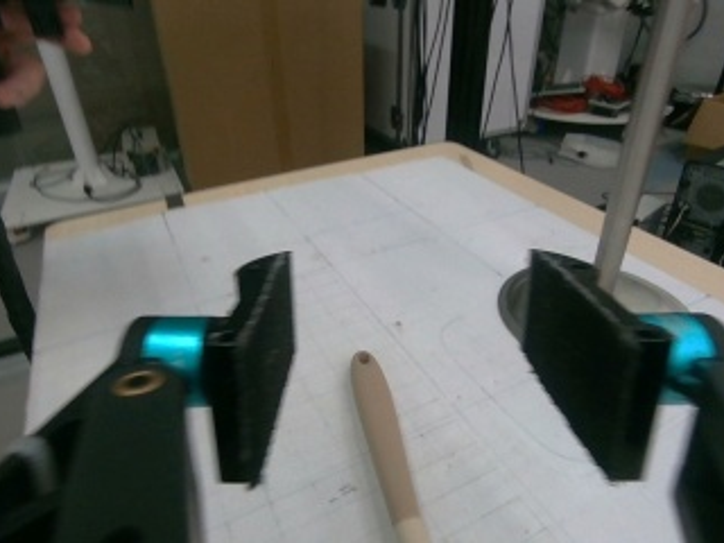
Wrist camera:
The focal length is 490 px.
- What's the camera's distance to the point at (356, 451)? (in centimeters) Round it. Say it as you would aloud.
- Twenty-nine centimetres
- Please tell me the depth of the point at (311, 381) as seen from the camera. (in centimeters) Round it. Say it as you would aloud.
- Thirty-three centimetres
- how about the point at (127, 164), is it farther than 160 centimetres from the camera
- Yes
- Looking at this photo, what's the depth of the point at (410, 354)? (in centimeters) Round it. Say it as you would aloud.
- Thirty-six centimetres
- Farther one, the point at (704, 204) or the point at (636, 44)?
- The point at (636, 44)
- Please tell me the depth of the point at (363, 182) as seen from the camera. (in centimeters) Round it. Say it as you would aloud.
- Sixty-three centimetres
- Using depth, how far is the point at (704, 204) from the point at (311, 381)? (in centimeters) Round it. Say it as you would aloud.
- One hundred fifty-six centimetres
